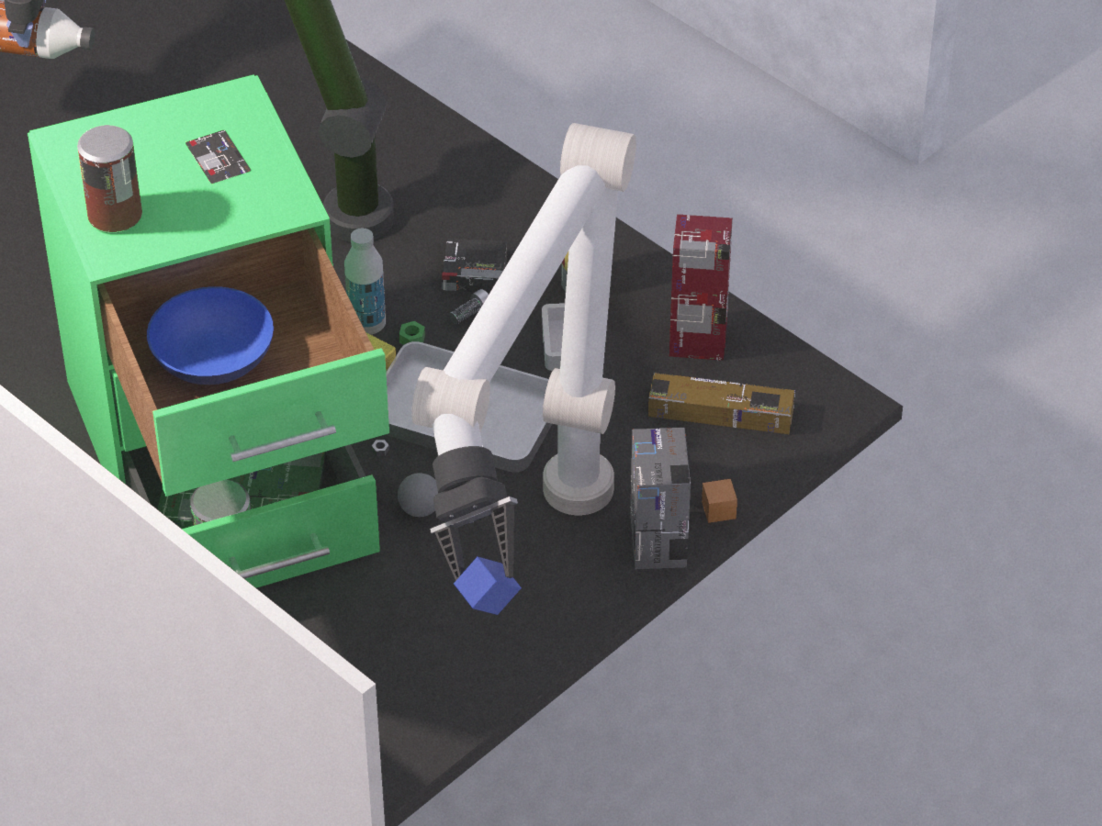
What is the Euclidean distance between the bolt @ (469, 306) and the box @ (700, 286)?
0.34 metres
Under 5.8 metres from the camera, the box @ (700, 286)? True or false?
true
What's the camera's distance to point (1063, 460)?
5.42 metres
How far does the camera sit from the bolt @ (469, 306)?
4.36 metres
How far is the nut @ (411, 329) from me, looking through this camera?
4.35 metres
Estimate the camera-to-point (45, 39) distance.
4.35 metres
